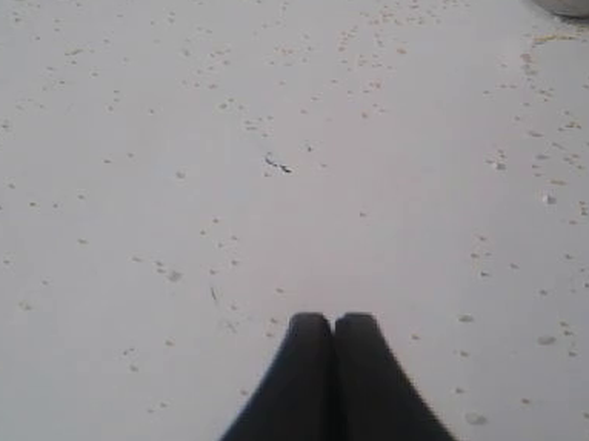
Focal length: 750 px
Prompt: Is it the spot at (325, 240) or the spot at (439, 374) that's closer to the camera?
Response: The spot at (439, 374).

Prompt: At what distance from the camera does the spot at (357, 217) appear, in cm?
Response: ~30.9 cm.

Prompt: Please tell me whether the spot at (582, 431) or the spot at (6, 62) is farther from the camera.
Response: The spot at (6, 62).

Prompt: 50 cm — is the spot at (289, 56) closer than that to the camera? Answer yes or no.
Response: Yes.

